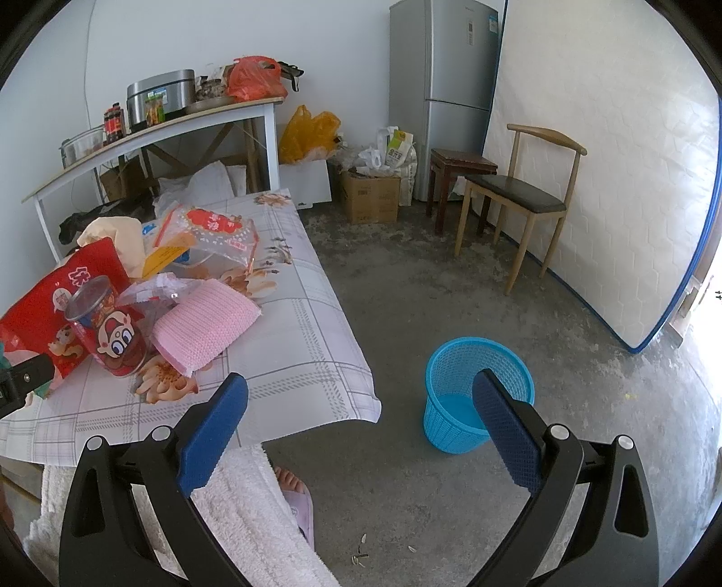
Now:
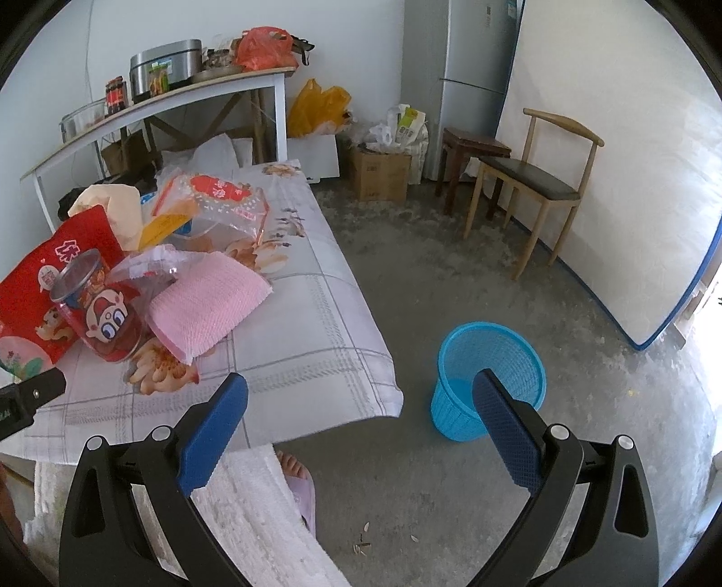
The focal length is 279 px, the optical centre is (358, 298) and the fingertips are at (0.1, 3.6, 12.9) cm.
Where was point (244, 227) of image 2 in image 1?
[237, 257]
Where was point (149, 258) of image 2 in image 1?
[152, 285]
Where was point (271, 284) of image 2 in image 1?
[260, 307]
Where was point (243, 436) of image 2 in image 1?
[235, 437]
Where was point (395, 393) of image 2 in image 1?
[372, 402]
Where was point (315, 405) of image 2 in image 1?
[297, 410]
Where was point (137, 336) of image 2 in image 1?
[142, 354]
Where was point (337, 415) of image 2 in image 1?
[316, 419]
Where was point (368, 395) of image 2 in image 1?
[344, 402]
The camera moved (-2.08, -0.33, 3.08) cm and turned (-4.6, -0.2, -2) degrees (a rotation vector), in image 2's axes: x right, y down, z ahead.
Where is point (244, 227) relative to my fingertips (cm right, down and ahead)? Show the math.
In image 1: (237, 257)
Lens distortion: small
Without the rotation = (237, 257) rotated by (4.6, 0.2, 2) degrees = (238, 230)
Shift in x = 238 - 244 = -6 px, too small to triangulate
Estimated depth ~ 27.8 cm
Right of the camera ~ -12.3 cm
Down from the camera ~ -7.7 cm
Offset = (right, down, depth) - fingertips = (-12.3, -7.7, 27.8) - (0.1, 3.6, 12.9) = (-12.4, -11.3, 14.9) cm
If I closed now, would that point be between the fingertips? no
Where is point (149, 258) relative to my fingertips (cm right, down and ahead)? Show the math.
In image 1: (152, 285)
Lens distortion: too large to triangulate
Estimated depth ~ 17.4 cm
Right of the camera ~ -16.7 cm
Down from the camera ~ -3.2 cm
Offset = (right, down, depth) - fingertips = (-16.7, -3.2, 17.4) - (0.1, 3.6, 12.9) = (-16.8, -6.8, 4.5) cm
If I closed now, would that point be between the fingertips? no
